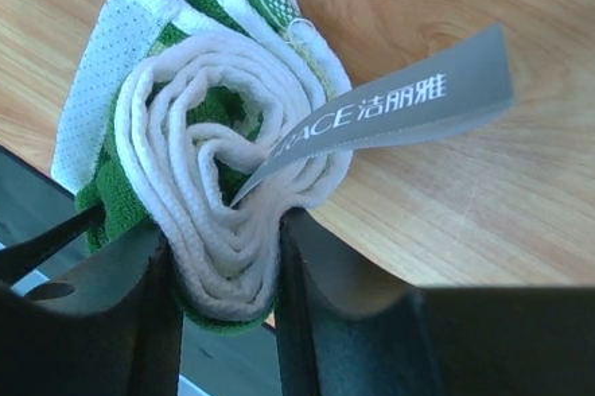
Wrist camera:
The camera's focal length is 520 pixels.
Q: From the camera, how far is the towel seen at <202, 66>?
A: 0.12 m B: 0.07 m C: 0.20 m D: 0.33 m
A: A
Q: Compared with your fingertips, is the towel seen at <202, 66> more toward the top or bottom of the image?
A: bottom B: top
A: B
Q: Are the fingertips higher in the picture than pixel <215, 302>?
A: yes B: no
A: A
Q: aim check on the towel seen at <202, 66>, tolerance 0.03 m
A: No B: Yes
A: A
